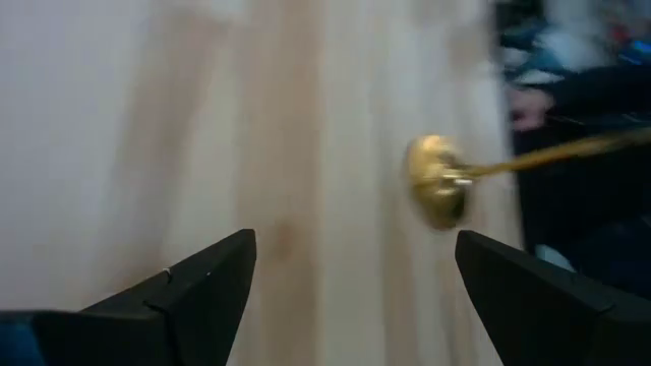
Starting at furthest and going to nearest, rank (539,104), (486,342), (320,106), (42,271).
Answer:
(539,104)
(486,342)
(320,106)
(42,271)

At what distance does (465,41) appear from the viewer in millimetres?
332

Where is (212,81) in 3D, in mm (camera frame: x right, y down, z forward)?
(-55, -50, 155)

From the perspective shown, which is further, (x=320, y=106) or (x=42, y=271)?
(x=320, y=106)

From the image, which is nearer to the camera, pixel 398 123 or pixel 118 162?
pixel 118 162

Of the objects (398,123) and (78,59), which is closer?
(78,59)

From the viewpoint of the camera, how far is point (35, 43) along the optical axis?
0.115 meters

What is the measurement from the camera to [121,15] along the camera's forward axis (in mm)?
134

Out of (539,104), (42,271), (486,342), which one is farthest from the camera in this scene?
(539,104)

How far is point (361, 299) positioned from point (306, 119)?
11.0cm

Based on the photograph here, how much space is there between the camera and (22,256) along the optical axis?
0.105 m

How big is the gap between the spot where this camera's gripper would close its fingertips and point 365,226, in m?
0.096

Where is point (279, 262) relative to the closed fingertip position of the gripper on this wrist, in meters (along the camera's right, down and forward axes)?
(-0.035, 0.019, 0.054)

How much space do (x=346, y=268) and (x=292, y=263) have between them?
37 mm

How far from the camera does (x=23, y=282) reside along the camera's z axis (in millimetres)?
104

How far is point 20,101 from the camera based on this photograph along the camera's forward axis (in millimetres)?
110

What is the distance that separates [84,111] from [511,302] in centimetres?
15.3

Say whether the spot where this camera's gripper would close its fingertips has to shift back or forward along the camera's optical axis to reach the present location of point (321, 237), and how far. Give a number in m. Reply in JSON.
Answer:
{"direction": "forward", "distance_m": 0.072}

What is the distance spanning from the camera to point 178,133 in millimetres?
141

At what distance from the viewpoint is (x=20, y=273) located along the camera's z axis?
0.342ft

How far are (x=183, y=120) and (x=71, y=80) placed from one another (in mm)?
40

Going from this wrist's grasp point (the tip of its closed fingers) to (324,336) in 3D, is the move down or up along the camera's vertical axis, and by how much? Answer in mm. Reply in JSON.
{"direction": "down", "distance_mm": 60}

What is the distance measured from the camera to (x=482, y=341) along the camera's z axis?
0.271 m

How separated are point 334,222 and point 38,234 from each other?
129 mm

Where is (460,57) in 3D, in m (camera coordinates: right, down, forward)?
(0.128, -0.126, 0.318)

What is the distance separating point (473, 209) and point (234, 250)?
0.257 meters

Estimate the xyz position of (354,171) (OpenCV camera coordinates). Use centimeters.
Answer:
(1.6, -1.0, 20.5)
